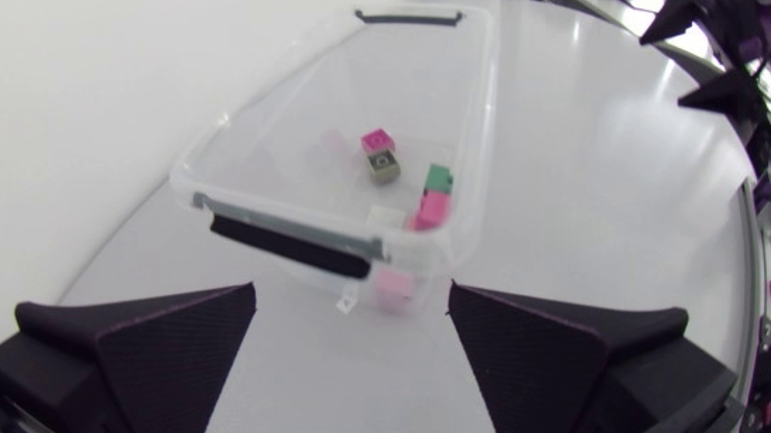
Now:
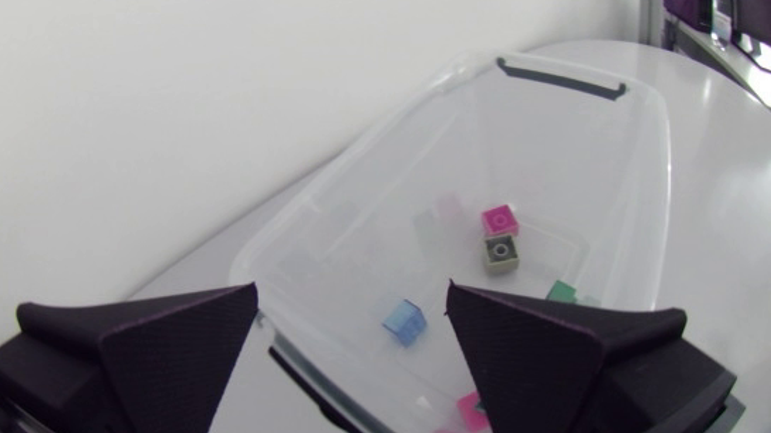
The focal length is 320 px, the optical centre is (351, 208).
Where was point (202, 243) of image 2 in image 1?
[120, 229]
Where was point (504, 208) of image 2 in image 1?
[379, 130]
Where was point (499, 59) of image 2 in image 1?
[357, 12]
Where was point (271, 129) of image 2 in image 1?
[169, 107]
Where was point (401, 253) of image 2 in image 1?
[298, 170]
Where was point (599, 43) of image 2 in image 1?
[461, 1]
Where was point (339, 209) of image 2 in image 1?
[245, 128]
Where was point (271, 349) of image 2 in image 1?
[213, 220]
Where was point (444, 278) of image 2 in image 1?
[339, 195]
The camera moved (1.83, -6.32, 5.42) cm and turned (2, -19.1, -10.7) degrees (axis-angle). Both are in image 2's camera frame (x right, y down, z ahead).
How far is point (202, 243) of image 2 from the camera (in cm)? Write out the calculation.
In image 1: (120, 229)
Lens distortion: too large to triangulate
Depth: about 48.5 cm
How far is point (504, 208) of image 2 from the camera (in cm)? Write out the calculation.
In image 1: (379, 130)
Lens distortion: too large to triangulate
Depth: about 31.0 cm
